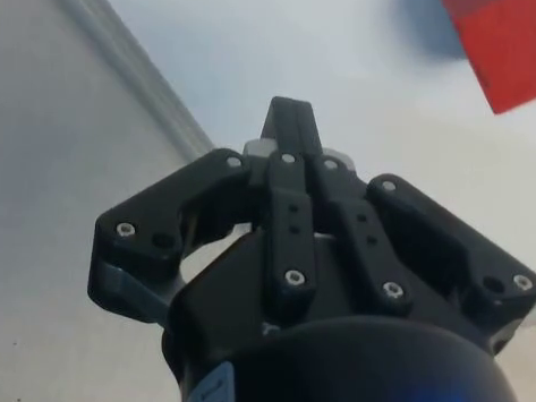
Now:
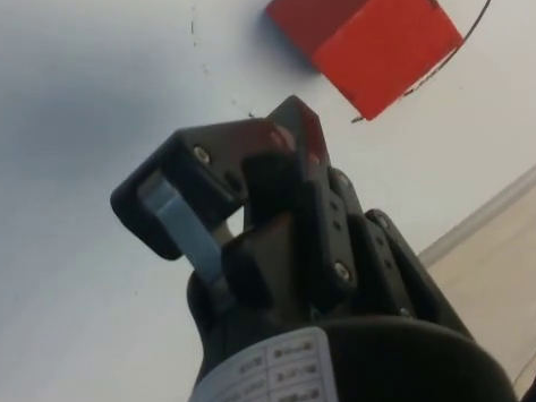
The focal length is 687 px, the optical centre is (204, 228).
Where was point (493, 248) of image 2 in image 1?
out of view
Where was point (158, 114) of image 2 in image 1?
out of view
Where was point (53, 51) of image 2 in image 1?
out of view
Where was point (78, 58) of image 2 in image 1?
out of view
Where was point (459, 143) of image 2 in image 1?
out of view
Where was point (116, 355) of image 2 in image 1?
out of view
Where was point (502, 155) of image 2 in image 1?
out of view
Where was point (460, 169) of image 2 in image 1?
out of view
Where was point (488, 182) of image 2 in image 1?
out of view
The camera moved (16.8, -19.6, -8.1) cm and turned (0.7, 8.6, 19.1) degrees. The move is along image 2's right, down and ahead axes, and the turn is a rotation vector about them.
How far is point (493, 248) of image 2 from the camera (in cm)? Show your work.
Same point in image 1: out of view, so can't triangulate
Depth by eye ≈ 48.0 cm
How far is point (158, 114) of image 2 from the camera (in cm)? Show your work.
Same point in image 1: out of view, so can't triangulate
Depth by eye ≈ 32.5 cm
